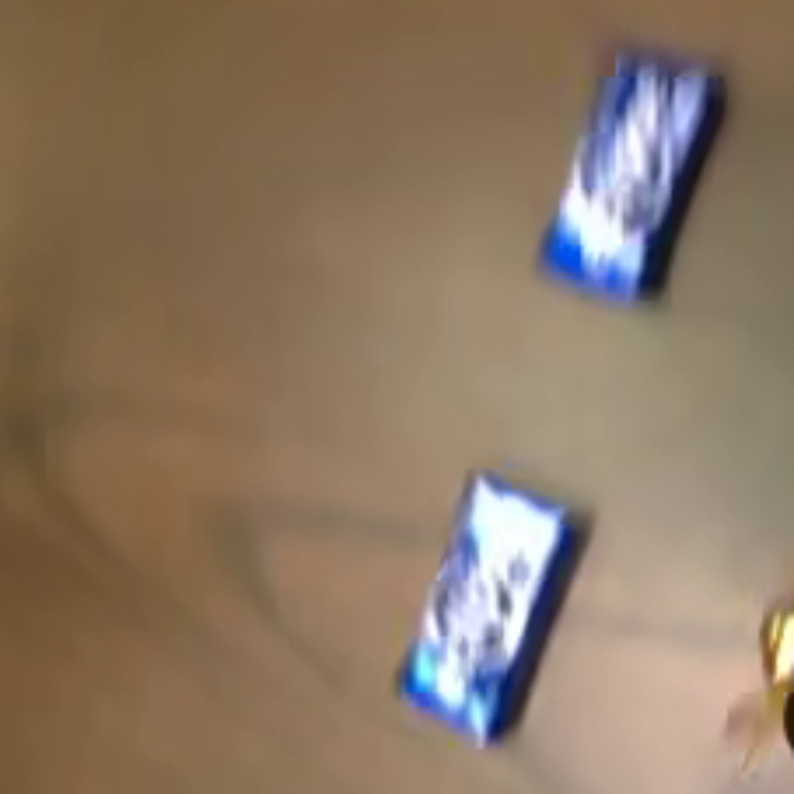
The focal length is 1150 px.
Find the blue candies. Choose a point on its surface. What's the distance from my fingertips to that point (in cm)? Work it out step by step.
Where the fingertips would meet: pixel (277, 622), depth ≈ 9.9 cm
Blue candies: pixel (491, 603), depth ≈ 36.6 cm
Forward = object depth - fingertip depth = 36.6 - 9.9 = 26.7 cm
Right of the fingertips ≈ 6.9 cm
Down from the fingertips ≈ 7.6 cm
Distance = sqrt(forward^2 + right^2 + down^2) = sqrt(26.7^2 + 6.9^2 + 7.6^2) = 28.6 cm
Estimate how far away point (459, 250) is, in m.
0.417
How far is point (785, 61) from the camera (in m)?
0.375
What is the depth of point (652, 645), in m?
0.362
